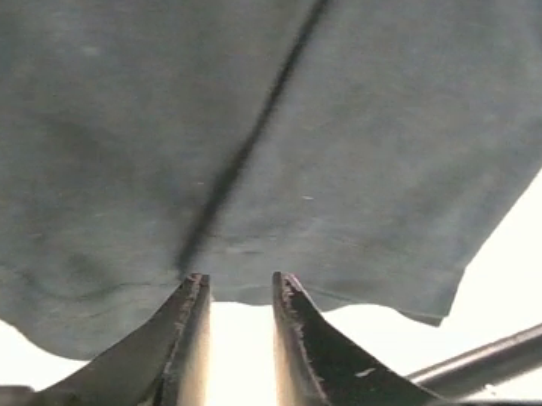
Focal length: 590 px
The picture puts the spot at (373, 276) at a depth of 219 millimeters.
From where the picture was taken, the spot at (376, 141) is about 181 millimeters away.
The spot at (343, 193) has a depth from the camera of 189 millimeters.
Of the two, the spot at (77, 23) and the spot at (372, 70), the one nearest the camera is the spot at (77, 23).
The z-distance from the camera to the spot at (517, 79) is 185 millimeters.
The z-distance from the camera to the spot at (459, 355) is 280 millimeters.
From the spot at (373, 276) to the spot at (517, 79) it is 83 millimeters.
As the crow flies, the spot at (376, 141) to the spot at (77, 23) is 93 millimeters.
